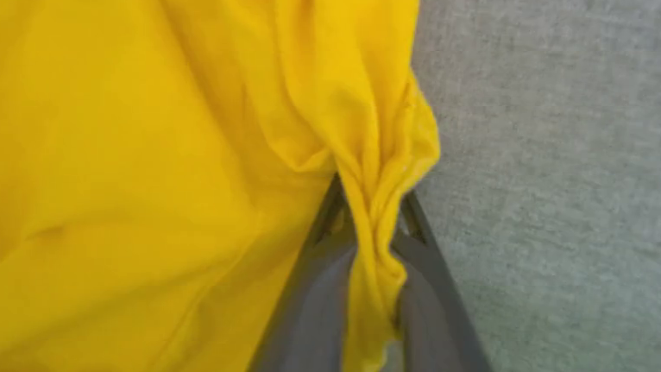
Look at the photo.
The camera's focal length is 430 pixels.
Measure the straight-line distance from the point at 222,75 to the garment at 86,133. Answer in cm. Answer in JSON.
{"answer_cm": 3.5}

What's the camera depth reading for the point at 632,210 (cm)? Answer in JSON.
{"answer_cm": 8.4}

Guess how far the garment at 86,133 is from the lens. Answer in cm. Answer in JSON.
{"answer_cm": 10.3}

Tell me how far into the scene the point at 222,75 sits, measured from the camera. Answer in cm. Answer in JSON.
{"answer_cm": 10.1}

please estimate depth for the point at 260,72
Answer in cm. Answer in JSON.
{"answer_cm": 9.4}

